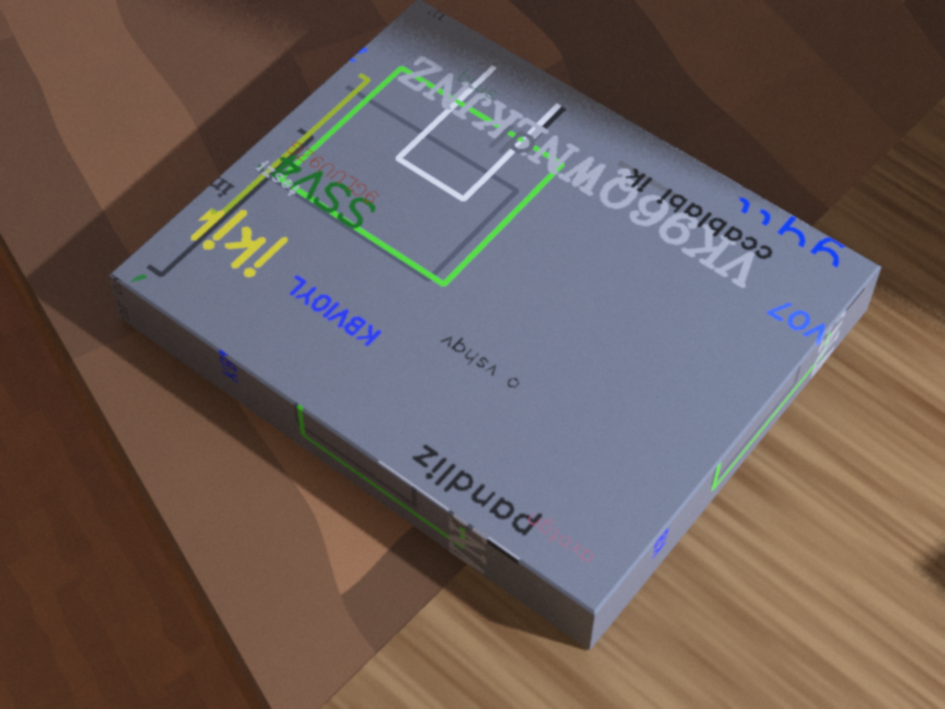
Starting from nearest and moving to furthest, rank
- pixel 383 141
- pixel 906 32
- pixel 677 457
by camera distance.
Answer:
pixel 677 457, pixel 383 141, pixel 906 32

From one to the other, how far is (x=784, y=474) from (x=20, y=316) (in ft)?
3.652

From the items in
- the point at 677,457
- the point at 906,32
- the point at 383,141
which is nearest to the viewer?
the point at 677,457

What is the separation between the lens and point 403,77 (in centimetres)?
59.5

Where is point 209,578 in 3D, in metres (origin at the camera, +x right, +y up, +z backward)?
(-0.076, -0.064, -0.520)

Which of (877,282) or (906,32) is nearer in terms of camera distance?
(877,282)

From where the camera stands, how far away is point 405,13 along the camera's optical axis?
0.611 meters

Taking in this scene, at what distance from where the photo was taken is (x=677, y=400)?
526 mm

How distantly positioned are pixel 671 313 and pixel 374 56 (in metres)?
0.139

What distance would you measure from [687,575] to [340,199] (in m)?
0.159

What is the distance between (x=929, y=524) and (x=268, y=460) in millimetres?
197

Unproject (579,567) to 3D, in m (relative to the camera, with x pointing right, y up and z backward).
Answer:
(0.029, -0.058, -0.495)

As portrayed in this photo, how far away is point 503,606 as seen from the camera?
1.691 ft

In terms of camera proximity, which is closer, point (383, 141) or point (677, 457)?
point (677, 457)

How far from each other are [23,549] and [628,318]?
38.49 inches

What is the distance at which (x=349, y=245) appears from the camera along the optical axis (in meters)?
0.556

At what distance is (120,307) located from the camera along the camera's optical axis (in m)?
0.562

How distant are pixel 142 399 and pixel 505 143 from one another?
140mm

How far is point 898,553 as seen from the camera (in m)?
0.526

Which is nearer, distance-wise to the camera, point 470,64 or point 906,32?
point 470,64

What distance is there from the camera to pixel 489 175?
572 millimetres

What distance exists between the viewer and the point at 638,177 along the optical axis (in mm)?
572

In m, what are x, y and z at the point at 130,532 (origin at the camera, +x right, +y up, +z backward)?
(-0.270, -0.140, -1.428)
